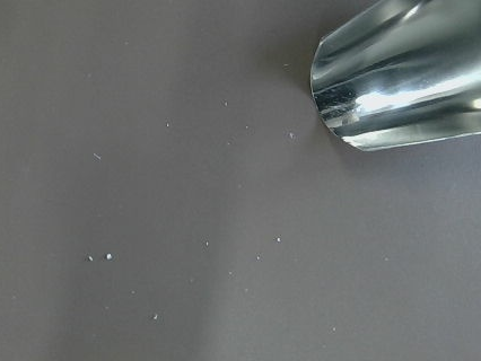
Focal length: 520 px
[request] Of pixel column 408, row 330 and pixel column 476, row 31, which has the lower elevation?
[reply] pixel column 408, row 330
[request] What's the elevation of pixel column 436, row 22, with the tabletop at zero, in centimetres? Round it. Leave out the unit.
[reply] 2
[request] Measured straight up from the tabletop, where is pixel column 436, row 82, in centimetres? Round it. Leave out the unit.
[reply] 2
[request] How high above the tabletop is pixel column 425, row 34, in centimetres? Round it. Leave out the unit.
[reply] 2
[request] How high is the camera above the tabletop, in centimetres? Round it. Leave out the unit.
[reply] 32
